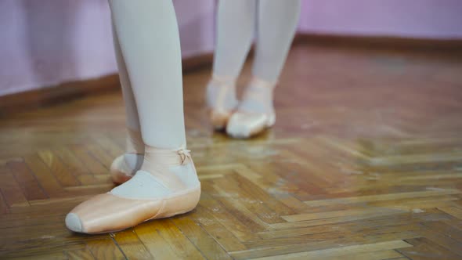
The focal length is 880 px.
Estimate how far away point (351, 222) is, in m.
1.441
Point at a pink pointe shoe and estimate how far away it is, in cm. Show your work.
Position in the image: (142, 195)
Opposite edges: (70, 229), (194, 170)
Apparent size = sqrt((194 - 70)**2 + (229 - 170)**2) = 137 px
Real size ~ 22.0 cm
Depth = focal length * real size / apparent size = 880 * 22.0 / 137 = 141.3 cm
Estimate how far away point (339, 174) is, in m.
1.693
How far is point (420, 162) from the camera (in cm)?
178.8
